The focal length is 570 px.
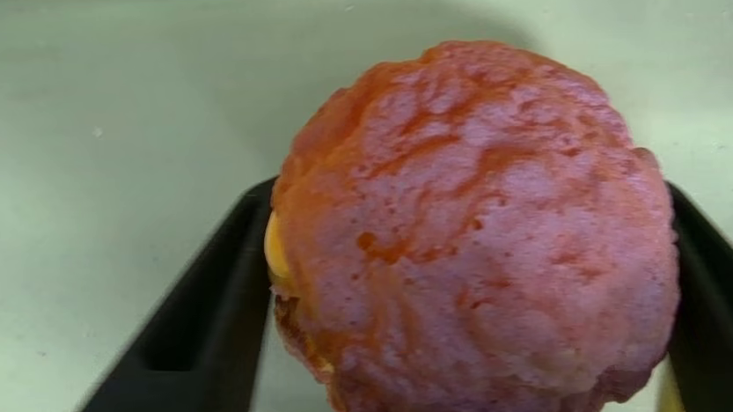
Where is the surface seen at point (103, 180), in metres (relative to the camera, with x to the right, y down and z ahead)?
(-0.061, -0.006, 0.139)

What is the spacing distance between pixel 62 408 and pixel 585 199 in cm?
15.1

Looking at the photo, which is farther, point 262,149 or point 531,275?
point 262,149

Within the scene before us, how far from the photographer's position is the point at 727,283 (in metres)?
0.082

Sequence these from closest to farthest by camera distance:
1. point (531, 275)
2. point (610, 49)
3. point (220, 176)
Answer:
1. point (531, 275)
2. point (610, 49)
3. point (220, 176)

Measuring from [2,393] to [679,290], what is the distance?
170 mm

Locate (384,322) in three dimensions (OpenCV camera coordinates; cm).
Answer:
(0.2, 1.5, 7.2)

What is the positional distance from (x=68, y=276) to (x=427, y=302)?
0.113m

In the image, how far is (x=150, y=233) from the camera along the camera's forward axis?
0.459 feet

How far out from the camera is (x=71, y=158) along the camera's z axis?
0.455ft

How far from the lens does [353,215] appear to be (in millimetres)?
73

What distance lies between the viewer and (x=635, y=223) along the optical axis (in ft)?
0.237

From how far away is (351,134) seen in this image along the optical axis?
7.6 cm

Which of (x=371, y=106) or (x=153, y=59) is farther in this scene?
(x=153, y=59)

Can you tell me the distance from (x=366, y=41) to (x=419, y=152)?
58 millimetres

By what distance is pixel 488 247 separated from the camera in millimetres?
68

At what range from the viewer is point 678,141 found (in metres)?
0.113

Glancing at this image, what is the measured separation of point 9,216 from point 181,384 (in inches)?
3.97

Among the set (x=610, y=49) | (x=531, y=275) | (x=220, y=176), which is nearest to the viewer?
(x=531, y=275)

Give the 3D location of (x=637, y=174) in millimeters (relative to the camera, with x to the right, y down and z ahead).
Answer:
(36, -4, 74)

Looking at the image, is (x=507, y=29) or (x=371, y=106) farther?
(x=507, y=29)

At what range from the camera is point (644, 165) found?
0.249ft
